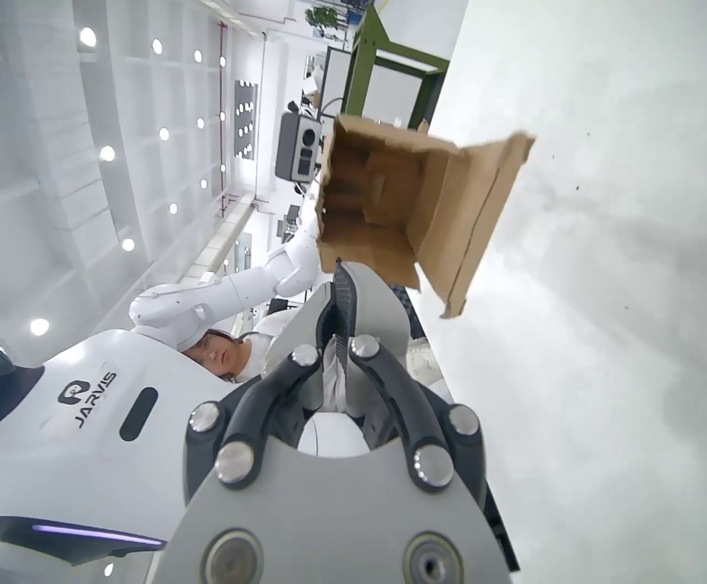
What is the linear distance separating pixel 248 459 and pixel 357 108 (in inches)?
39.04

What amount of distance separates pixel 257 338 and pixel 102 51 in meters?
4.845

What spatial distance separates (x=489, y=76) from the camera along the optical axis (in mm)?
386

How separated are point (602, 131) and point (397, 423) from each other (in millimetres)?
328

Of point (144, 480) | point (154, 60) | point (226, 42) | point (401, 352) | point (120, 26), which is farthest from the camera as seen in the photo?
point (226, 42)

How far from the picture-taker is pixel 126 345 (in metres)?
0.385

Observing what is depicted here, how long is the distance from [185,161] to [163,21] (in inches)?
87.99

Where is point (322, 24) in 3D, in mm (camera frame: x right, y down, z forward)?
(-405, -4586, 4405)

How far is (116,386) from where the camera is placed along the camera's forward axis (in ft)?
1.059

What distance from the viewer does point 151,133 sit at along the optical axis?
414.5cm

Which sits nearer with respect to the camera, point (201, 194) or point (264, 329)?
point (264, 329)

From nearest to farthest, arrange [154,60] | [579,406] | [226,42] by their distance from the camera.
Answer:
[579,406] < [154,60] < [226,42]

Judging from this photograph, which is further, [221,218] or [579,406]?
[221,218]

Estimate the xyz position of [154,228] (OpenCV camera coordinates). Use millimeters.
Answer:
(-3413, -969, 4600)

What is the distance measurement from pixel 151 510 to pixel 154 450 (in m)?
0.066

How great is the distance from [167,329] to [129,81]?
16.808 feet

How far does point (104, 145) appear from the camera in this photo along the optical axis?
11.766 feet

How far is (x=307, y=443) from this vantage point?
42.2cm

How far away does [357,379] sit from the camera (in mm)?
86

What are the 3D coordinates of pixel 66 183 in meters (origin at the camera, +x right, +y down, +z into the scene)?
(-3.577, -1.279, 3.119)

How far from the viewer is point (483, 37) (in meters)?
0.404

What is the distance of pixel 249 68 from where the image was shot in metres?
5.518

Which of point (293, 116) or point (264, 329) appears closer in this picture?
point (293, 116)
